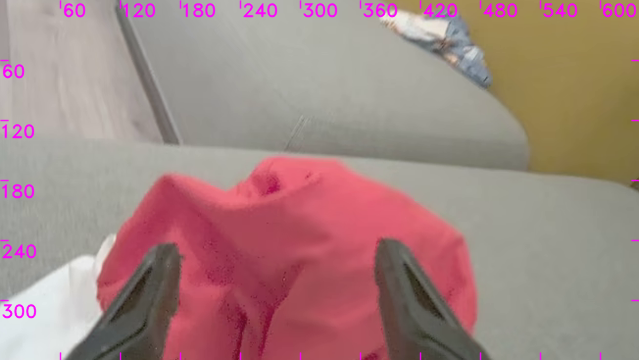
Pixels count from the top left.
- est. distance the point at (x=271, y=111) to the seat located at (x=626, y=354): 453 mm
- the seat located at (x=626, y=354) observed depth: 436 mm
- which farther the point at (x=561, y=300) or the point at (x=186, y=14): the point at (x=186, y=14)
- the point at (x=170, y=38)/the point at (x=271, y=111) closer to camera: the point at (x=271, y=111)
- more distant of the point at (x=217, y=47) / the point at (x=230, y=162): the point at (x=217, y=47)
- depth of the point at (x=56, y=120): 923 mm
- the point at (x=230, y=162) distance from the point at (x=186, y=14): 523 mm
